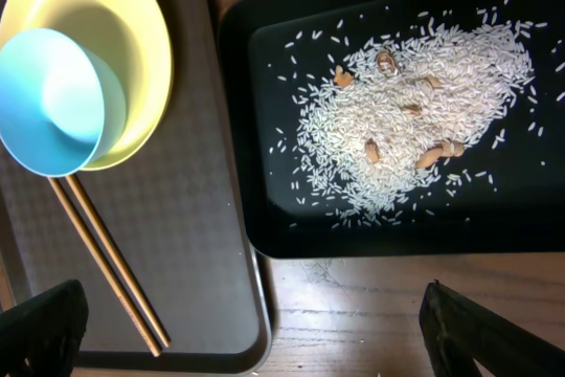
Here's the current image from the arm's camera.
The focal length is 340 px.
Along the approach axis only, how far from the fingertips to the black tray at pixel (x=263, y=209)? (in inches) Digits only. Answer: 7.2
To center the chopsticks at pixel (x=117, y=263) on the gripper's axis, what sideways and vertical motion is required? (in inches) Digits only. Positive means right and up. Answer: -5.3, -5.7
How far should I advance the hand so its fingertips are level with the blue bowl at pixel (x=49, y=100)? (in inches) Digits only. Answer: 10.2
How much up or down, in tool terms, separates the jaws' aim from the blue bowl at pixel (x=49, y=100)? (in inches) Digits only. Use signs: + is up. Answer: 0.5
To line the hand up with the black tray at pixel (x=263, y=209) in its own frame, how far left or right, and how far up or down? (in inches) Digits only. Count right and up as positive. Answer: 0.4, -2.6
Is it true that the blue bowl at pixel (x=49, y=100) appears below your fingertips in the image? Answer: no
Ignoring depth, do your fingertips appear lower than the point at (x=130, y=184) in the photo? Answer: yes
